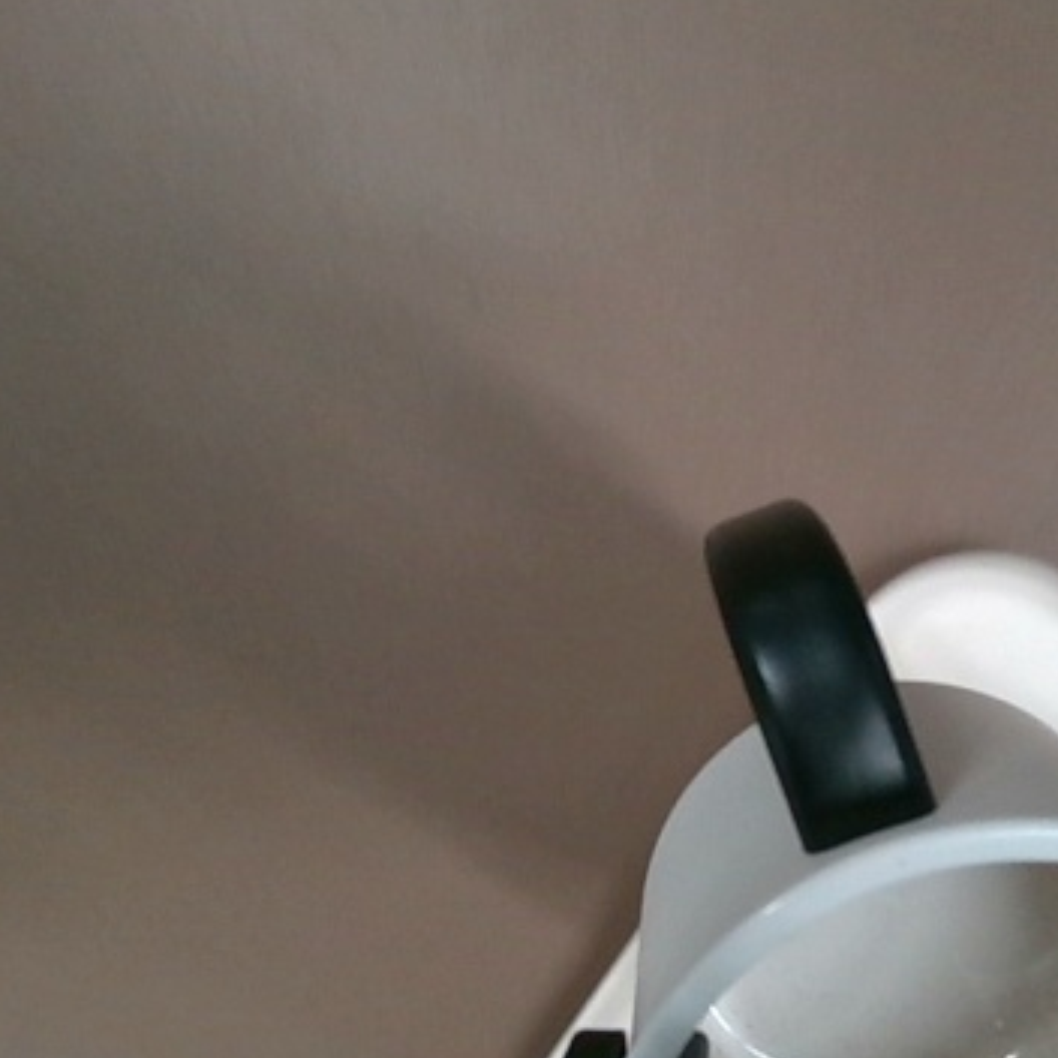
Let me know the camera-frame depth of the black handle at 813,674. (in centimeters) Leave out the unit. 12.5
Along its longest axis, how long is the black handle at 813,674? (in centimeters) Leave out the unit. 3.8
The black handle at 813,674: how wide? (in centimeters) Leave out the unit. 1.5
